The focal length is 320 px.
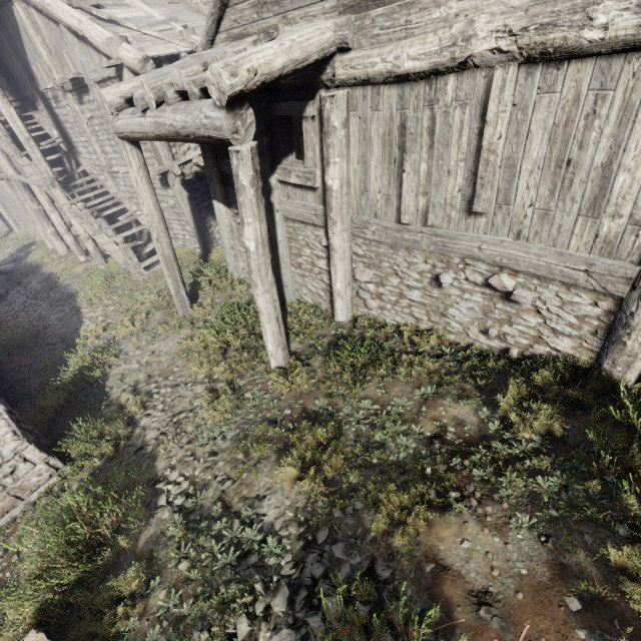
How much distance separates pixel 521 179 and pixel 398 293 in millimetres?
2899

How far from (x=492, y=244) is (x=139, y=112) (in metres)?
6.65

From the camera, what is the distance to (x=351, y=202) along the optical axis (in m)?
6.25

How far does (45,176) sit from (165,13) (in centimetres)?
748

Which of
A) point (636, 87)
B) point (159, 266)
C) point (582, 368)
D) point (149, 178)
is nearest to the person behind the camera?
point (636, 87)

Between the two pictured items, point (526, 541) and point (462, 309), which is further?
point (462, 309)

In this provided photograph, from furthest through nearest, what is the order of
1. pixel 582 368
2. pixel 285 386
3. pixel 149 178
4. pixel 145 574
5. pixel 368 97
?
pixel 149 178, pixel 285 386, pixel 368 97, pixel 582 368, pixel 145 574

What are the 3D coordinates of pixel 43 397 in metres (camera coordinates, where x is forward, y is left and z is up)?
(8.70, 7.51, -2.08)

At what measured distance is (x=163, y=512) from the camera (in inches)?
196

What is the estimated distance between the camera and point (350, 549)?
12.0 feet

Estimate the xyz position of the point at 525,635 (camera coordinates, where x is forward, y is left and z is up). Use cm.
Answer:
(262, -167, -257)

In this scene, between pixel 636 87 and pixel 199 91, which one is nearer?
pixel 636 87

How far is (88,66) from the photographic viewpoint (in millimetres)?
10570

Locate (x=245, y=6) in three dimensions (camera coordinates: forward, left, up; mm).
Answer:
(5891, 1371, 5771)

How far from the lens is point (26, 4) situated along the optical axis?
10547 mm

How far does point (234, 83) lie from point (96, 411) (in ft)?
25.2

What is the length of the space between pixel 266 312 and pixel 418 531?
13.3 ft

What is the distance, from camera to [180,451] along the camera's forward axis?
5922 millimetres

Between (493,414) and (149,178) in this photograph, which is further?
(149,178)

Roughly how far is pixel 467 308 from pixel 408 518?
3.54m

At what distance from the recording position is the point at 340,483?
439 cm

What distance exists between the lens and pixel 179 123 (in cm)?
507

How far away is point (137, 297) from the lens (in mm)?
11898
